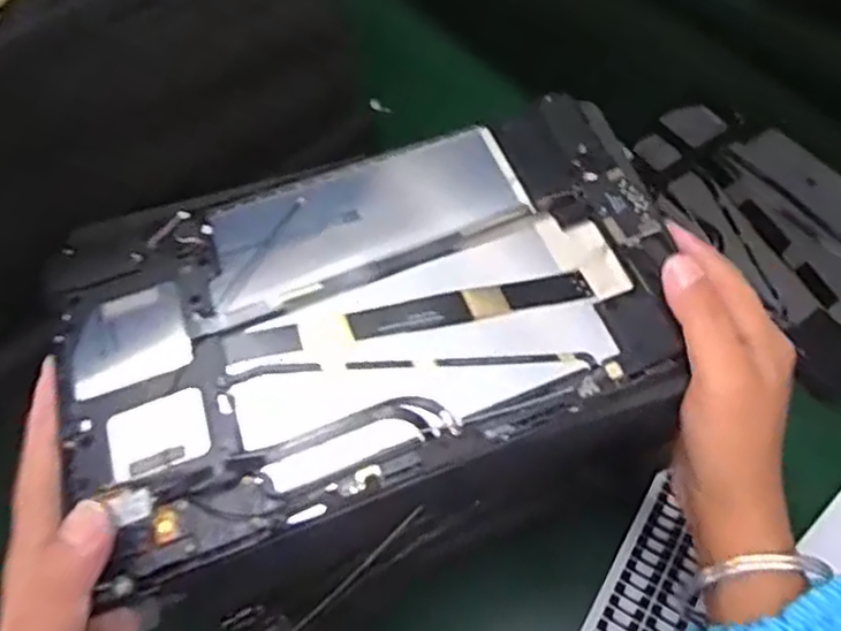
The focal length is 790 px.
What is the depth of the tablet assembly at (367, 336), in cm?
31.4
